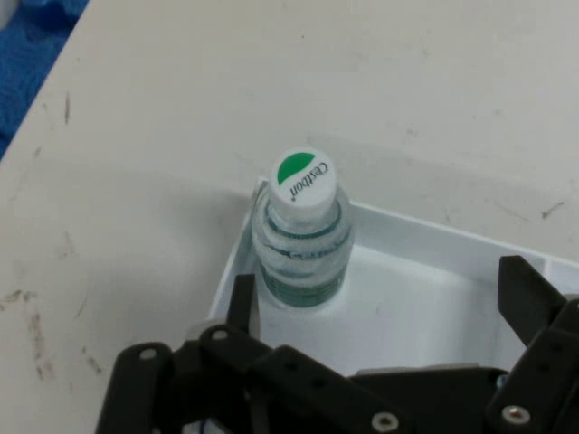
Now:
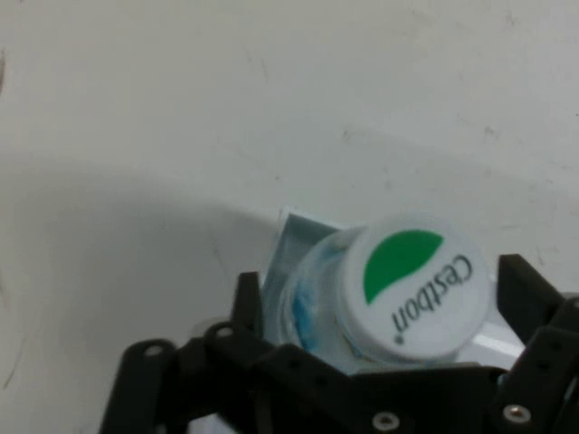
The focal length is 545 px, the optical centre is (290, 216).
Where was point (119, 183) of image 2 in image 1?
[152, 178]
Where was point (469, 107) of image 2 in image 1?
[397, 116]
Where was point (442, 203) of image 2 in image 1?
[378, 182]
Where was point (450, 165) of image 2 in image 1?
[383, 156]
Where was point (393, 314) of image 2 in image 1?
[291, 188]
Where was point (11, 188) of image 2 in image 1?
[77, 185]
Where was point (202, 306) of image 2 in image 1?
[212, 258]
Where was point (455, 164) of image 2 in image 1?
[387, 155]
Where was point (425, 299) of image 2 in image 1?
[305, 181]
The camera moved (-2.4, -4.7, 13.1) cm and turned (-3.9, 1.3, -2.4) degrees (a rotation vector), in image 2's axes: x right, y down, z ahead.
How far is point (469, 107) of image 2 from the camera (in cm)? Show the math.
Match in image 1: (397, 116)
Lens distortion: small
Without the rotation = (397, 116) rotated by (3.9, -1.3, 2.4) degrees = (391, 82)
Parallax in x = 391 − 469 = -78 px
Pixels from centre = 391 − 290 = 101 px
Depth = (focal length × move right − pixels from centre × move ahead) ÷ parallax = (545 × (-2.4) − 101 × 13.1) ÷ (-78) = (-1308 − 1323.1) ÷ (-78) = -2631.1 ÷ (-78) = 33.7 cm
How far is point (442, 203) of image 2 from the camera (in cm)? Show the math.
Match in image 1: (378, 182)
Lens distortion: small
Without the rotation = (378, 182) rotated by (3.9, -1.3, 2.4) degrees = (368, 148)
Parallax in x = 368 − 442 = -74 px
Pixels from centre = 368 − 290 = 78 px
Depth = (focal length × move right − pixels from centre × move ahead) ÷ parallax = (545 × (-2.4) − 78 × 13.1) ÷ (-74) = (-1308 − 1021.8) ÷ (-74) = -2329.8 ÷ (-74) = 31.5 cm
